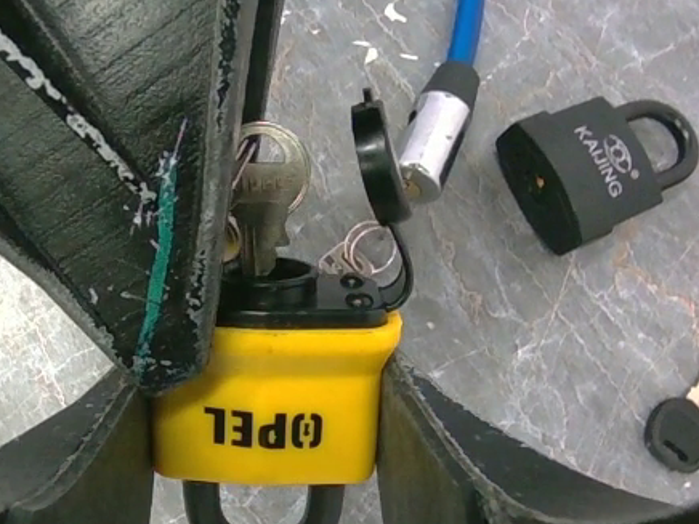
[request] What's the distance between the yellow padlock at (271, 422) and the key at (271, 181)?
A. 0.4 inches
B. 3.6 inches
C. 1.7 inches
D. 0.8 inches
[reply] C
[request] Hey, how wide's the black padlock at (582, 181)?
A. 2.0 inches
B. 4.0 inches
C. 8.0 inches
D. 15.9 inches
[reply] A
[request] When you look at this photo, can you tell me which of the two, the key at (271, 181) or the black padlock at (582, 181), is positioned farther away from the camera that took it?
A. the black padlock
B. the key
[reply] A
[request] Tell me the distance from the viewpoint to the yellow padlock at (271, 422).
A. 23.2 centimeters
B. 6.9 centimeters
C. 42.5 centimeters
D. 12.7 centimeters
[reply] D
